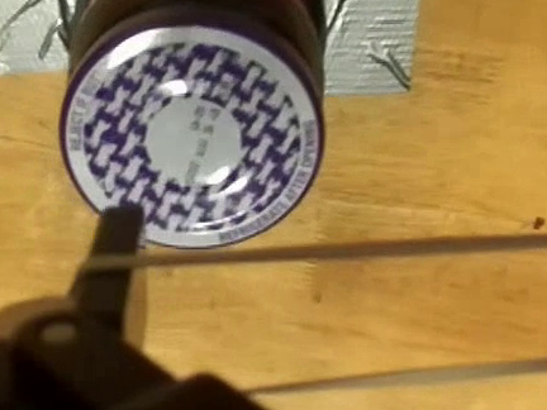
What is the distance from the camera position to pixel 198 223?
0.238m

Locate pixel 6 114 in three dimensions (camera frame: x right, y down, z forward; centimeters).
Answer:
(-10.8, -3.7, 36.9)

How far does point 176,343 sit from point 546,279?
0.169 m

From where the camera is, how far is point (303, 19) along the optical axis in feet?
0.790

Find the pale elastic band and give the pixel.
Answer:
[394,249]

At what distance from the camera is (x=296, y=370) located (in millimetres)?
449

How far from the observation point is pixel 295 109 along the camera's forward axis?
0.730 ft

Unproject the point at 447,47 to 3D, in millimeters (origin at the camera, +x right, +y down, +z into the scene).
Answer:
(67, -61, 361)

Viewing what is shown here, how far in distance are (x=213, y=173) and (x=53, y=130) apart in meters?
0.165

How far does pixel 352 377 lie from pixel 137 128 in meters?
0.259

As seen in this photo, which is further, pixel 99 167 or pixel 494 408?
pixel 494 408

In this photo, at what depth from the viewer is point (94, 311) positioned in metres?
0.125

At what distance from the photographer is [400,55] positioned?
0.359 m

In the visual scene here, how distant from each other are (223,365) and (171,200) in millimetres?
225

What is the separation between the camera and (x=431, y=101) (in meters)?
0.374

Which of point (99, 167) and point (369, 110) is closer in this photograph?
point (99, 167)

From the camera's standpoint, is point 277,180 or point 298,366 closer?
point 277,180

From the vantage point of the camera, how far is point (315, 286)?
1.386 feet
